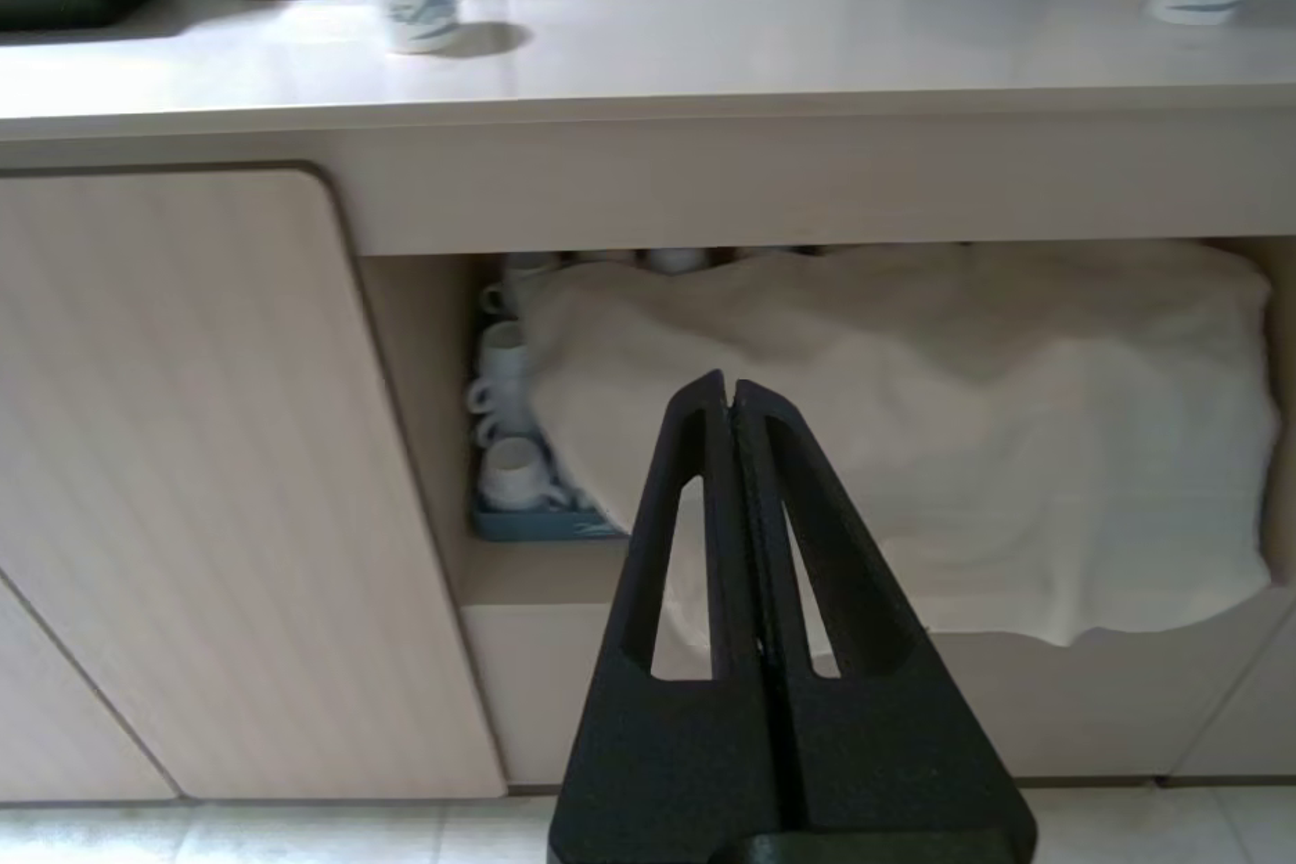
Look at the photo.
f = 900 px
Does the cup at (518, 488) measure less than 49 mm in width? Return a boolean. false
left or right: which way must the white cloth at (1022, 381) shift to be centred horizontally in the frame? left
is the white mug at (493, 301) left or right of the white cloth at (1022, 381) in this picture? left
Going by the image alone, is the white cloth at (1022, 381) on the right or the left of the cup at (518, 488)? right
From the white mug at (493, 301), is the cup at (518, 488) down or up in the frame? down
